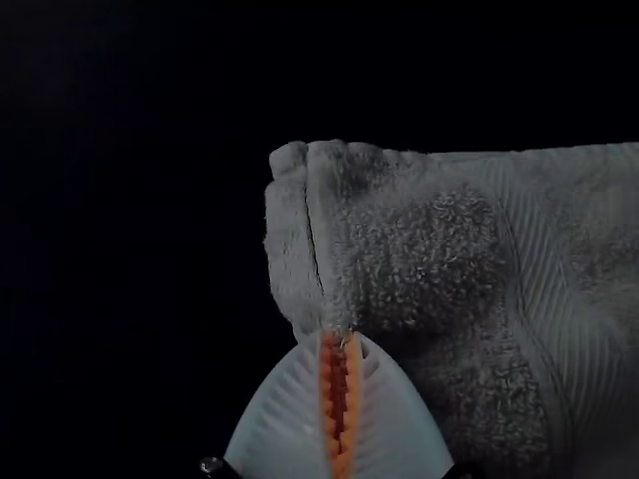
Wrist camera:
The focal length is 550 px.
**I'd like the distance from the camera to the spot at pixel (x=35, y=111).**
234 mm

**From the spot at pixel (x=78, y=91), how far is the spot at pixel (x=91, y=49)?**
36 mm

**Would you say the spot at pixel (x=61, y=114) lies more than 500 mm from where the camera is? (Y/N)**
N

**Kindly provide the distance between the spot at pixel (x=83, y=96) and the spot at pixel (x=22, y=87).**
55 mm

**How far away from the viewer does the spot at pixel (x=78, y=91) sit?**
239 mm

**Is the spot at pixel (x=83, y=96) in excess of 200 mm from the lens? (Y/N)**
Y

